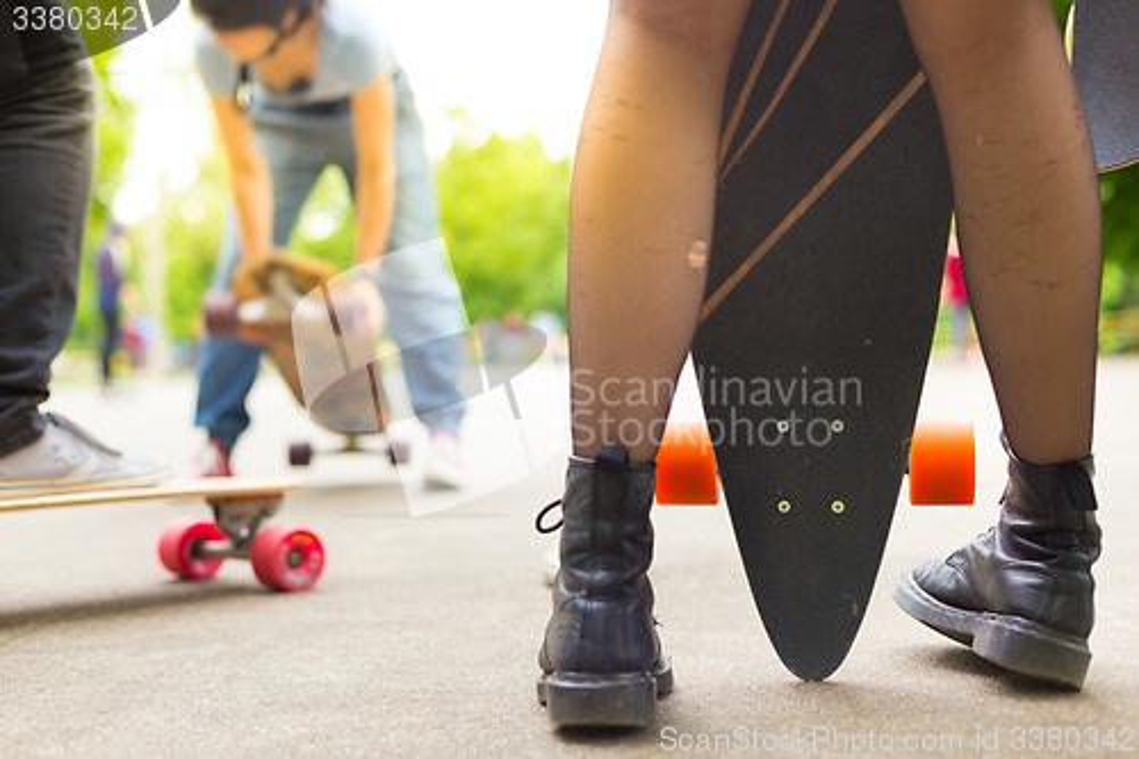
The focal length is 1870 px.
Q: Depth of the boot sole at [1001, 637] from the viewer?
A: 1.58 meters.
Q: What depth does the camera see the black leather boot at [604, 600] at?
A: 1.50 meters.
